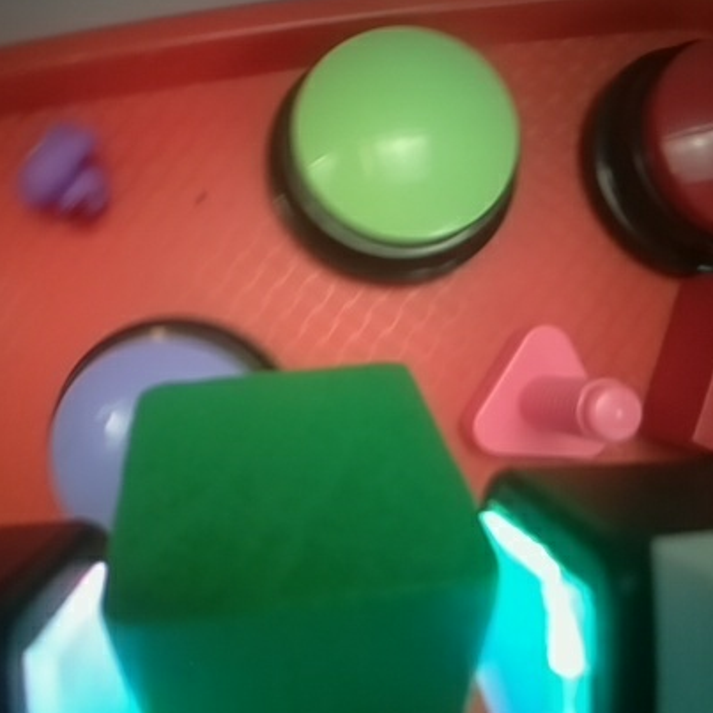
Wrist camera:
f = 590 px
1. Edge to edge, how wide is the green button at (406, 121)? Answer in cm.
Roughly 7.2 cm.
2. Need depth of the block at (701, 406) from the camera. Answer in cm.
Roughly 18.6 cm.
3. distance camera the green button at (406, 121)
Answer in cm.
Roughly 18.1 cm.
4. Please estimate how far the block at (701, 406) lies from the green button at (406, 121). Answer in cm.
Roughly 13.4 cm.
